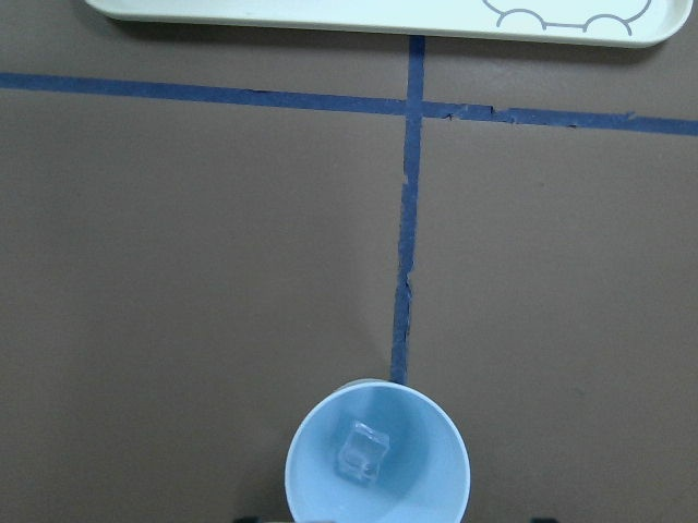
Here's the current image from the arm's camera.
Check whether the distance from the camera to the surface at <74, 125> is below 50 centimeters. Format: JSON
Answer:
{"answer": true}
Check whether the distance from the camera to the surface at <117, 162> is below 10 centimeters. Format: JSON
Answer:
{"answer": false}
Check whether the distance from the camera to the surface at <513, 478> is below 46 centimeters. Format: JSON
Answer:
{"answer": true}
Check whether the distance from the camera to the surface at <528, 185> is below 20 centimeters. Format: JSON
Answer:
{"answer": false}
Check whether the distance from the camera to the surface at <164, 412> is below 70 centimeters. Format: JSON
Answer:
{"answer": true}
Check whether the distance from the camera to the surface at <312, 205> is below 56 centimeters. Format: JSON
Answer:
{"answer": true}
